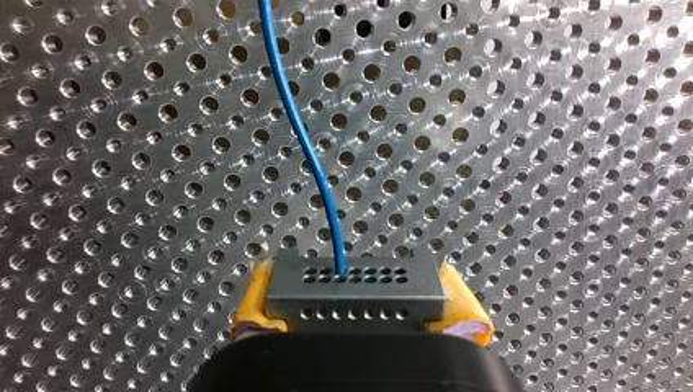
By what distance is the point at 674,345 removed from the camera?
31.9 cm

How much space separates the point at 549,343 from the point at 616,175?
4.40 inches

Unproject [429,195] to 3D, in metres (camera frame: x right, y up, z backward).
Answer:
(0.044, 0.008, -0.266)

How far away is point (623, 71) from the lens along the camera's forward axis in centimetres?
25.0

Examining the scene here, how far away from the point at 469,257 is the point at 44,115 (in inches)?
9.06

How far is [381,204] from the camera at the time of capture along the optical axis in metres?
0.266

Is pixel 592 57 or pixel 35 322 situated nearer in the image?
pixel 592 57

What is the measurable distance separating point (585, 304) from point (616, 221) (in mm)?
56

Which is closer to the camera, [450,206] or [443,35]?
[443,35]

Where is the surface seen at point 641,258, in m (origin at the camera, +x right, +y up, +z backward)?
(0.175, -0.029, -0.296)

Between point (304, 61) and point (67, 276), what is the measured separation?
17.1cm

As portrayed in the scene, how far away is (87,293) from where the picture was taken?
0.270 meters

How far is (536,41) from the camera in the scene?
0.798 feet

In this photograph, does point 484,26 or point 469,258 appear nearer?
point 484,26

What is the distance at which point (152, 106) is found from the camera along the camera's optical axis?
237 mm

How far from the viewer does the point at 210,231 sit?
26.3cm

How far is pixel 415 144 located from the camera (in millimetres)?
259
